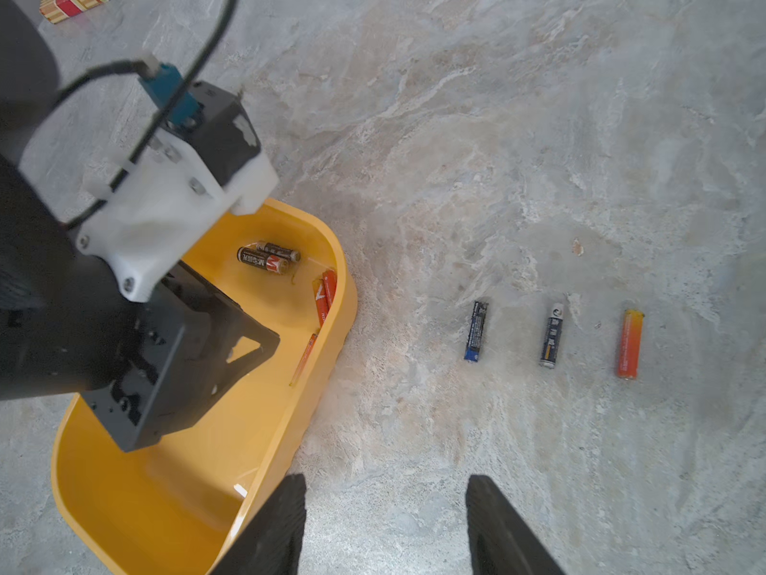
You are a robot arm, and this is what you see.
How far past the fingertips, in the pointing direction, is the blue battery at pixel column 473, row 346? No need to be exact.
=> 137 mm
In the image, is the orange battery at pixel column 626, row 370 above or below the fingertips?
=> above
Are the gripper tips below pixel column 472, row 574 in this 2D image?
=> no
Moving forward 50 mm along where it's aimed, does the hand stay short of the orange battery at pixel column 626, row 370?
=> yes
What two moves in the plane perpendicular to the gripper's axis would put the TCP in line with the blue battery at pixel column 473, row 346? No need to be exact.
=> right: 63 mm, down: 44 mm
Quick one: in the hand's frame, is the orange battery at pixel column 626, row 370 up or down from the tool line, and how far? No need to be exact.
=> down: 42 mm
